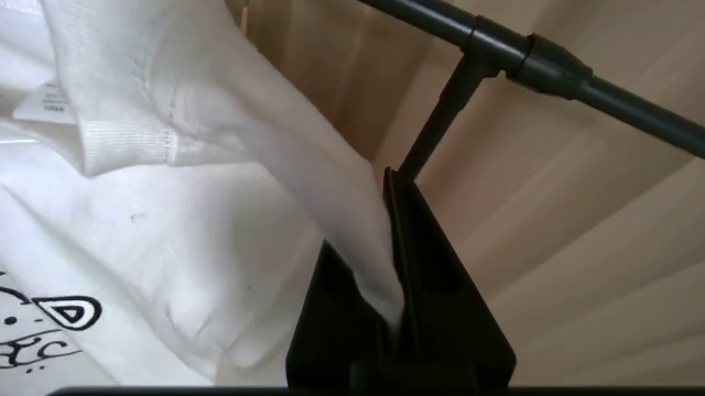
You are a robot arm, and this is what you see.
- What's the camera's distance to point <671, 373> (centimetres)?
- Depth: 82.9 centimetres.
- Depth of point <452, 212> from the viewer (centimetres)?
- Looks like 65.9 centimetres.
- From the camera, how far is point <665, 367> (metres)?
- Estimated at 0.810 metres.
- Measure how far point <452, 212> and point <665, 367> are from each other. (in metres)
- Roughly 0.669 metres.
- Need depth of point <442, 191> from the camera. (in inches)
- Approximately 24.8 inches.
